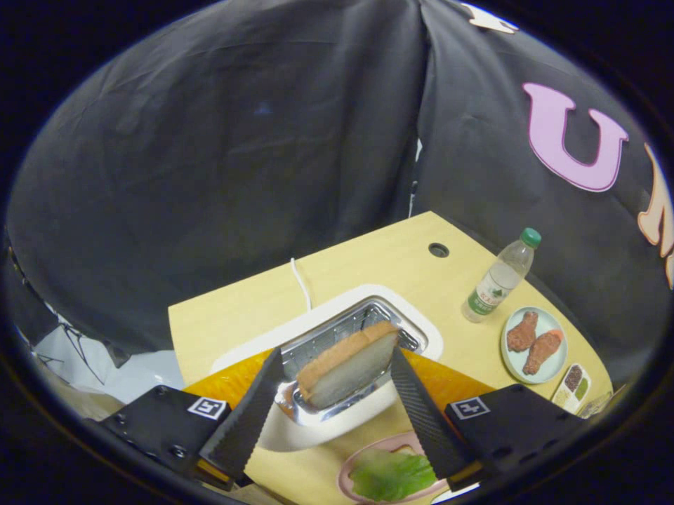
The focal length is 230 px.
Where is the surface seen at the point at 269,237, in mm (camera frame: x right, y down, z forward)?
(-215, -56, 707)

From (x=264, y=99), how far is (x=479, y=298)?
2.300 ft

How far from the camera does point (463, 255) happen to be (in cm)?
52.1

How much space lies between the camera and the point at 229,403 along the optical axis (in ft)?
0.220

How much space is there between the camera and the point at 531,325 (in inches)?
12.61

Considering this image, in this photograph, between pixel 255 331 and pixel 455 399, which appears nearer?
pixel 455 399

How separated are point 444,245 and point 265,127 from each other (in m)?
0.585

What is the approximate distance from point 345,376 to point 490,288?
31.2cm

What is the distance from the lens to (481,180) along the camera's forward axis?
0.537m

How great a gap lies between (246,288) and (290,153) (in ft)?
1.391

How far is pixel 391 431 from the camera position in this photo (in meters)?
0.217

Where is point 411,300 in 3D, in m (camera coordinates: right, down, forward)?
(0.139, 0.103, 0.409)

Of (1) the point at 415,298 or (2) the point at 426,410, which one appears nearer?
(2) the point at 426,410

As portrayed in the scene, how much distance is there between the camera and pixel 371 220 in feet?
2.675

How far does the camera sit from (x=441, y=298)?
414 mm

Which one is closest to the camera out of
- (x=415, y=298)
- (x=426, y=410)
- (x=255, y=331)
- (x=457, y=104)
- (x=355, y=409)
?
(x=426, y=410)

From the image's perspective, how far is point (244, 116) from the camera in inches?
17.65

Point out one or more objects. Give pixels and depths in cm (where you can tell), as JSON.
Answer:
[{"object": "bread slice", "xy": [349, 365], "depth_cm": 12.7}, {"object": "leafy greens", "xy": [390, 474]}, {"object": "desk", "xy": [382, 259], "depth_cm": 49.7}]
